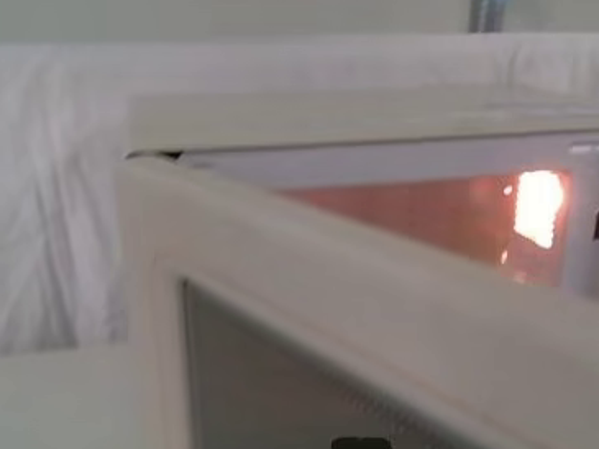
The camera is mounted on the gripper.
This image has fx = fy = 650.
Q1. If you measured straight from the point at (261,12) to the point at (542,140) with a ruler, what would you get? (Unit: centimetres) No need to be exact. Just the number.
A1. 61

Q2. Along the viewing direction, how far away is the point at (191,171)? (Unit: centimetres) No need to be exact. Just the number.
A2. 35

Q3. Camera-to-point at (4,87) range? (Unit: centimetres) No need to be exact. Just the number.
A3. 66

Q4. Which one's further back, the point at (542,140) or the point at (261,12)?
A4. point at (261,12)

Q5. Judging by depth only, is the point at (197,267) nearer to the viewer than the point at (263,89)? Return a boolean.
A5. True

Q6. the depth at the point at (25,86)? (Unit: centimetres) No need to be exact. Just the number.
A6. 66

Q7. Please give distance of the point at (197,267) from the point at (263,89). (Unit: centimetres) No need to be exact. Just the number.
A7. 42

